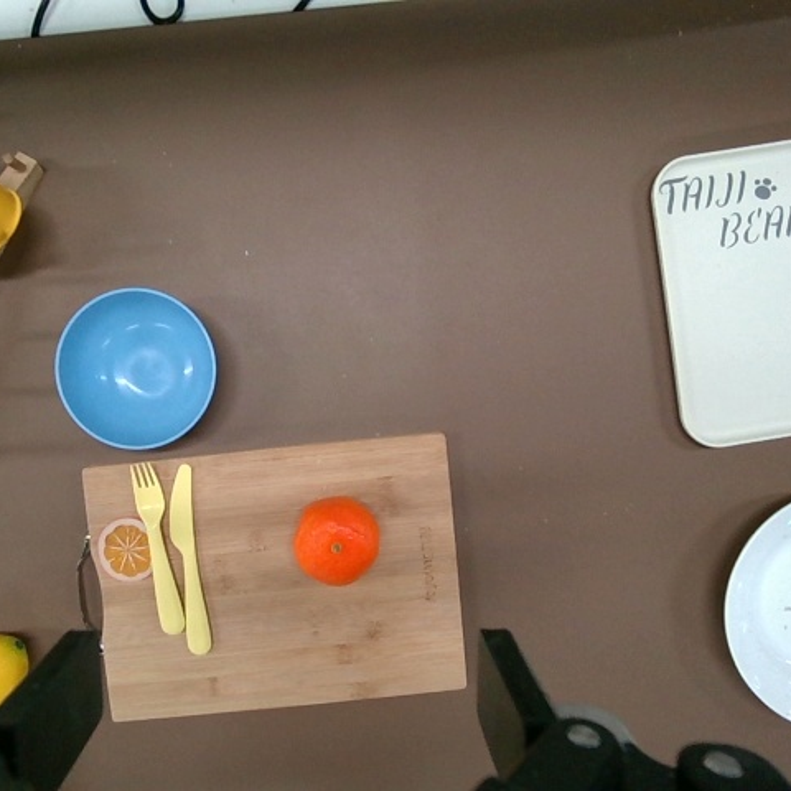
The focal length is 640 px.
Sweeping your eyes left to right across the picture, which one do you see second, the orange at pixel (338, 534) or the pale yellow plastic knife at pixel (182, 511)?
the orange
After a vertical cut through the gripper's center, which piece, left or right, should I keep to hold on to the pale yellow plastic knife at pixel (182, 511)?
left
